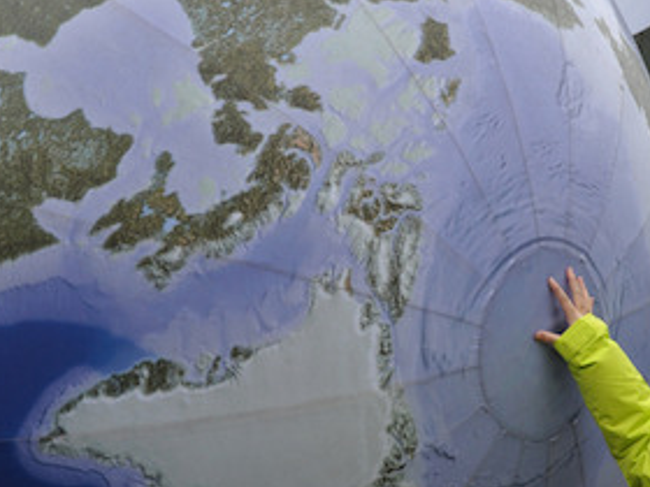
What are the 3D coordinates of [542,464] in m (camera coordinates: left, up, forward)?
(-0.40, -0.41, 2.14)

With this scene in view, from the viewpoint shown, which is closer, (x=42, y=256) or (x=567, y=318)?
(x=42, y=256)

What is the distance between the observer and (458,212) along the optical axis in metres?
1.96

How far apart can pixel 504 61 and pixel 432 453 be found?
71 centimetres

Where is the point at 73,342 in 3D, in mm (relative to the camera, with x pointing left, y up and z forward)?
(377, -148, 1749)

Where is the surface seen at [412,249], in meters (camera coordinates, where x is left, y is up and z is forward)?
(-0.14, -0.01, 1.90)

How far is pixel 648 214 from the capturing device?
242cm

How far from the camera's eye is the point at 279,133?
1.84 m

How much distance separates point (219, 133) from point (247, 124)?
5cm

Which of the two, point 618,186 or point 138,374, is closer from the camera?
point 138,374

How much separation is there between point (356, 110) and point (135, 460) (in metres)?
0.66

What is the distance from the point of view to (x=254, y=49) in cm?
185

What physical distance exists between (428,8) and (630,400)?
81cm

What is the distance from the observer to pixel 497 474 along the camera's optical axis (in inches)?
81.0

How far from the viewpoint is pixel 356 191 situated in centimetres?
187

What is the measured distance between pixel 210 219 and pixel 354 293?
26 cm

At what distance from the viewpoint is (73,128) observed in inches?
69.7

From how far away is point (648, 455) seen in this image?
219cm

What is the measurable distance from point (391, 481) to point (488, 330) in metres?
0.31

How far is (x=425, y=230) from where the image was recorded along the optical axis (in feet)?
6.29

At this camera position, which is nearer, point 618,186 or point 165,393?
point 165,393
